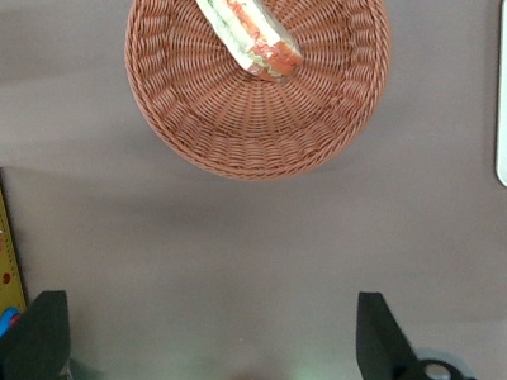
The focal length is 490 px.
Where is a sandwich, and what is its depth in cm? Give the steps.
Position in the image: (247, 20)
Edges: (222, 42), (264, 5)
Size in the image = √((264 − 222)² + (42 − 5)²) = 56 px
Actual size ≈ 5.6 cm
Depth = focal length × actual size ÷ size in the image = 490 × 5.6 ÷ 56 = 49.0 cm
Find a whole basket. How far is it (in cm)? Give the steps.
Position in the image: (174, 104)
Edges: (126, 46), (389, 46)
Size in the image = 389 − 126 = 263 px
Actual size ≈ 29.0 cm
Depth = focal length × actual size ÷ size in the image = 490 × 29.0 ÷ 263 = 54.0 cm
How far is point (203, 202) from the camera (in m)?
0.65
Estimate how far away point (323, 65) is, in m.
0.59
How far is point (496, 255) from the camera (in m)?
0.67
